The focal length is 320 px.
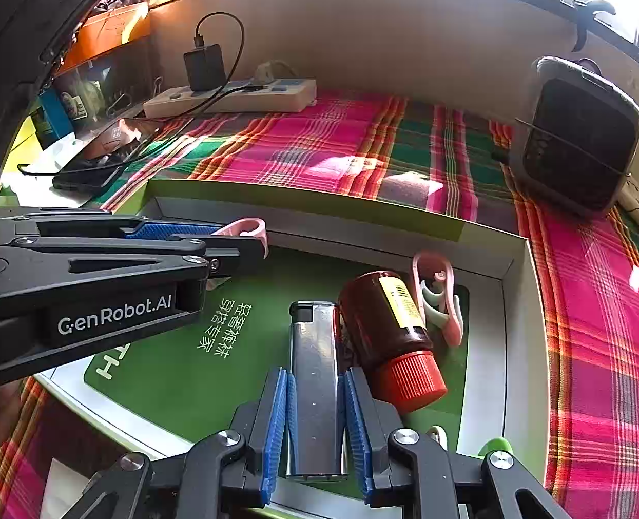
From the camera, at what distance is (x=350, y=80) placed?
415mm

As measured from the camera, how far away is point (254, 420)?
80 mm

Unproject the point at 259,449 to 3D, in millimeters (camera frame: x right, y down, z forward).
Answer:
(-15, 47, 67)

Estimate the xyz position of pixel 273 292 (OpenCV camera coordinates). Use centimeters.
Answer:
(-2.4, 1.7, 16.3)

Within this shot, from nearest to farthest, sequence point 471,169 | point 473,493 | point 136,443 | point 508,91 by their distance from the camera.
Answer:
point 473,493
point 136,443
point 471,169
point 508,91

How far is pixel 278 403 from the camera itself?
90 mm

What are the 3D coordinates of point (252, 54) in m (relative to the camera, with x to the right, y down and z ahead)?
(-0.105, -0.338, 0.429)

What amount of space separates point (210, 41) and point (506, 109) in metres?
0.475

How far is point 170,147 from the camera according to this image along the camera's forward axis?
0.308 m

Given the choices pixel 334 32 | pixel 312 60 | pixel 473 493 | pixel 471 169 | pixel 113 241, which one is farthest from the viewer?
pixel 312 60

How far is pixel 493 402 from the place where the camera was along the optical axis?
118mm

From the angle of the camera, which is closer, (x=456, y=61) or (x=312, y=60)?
(x=456, y=61)

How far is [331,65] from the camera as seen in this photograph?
15.99 inches

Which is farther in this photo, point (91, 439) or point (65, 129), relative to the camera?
point (65, 129)

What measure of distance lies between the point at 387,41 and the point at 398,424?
451 mm

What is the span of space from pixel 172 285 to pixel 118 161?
287 millimetres

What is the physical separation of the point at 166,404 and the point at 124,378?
0.098 ft

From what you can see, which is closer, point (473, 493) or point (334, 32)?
point (473, 493)

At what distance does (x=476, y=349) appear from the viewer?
13.7 cm

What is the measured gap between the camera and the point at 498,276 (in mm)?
164

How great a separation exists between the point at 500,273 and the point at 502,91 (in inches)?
12.89

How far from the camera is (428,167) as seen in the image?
0.849 ft

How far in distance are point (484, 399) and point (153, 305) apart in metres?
0.137
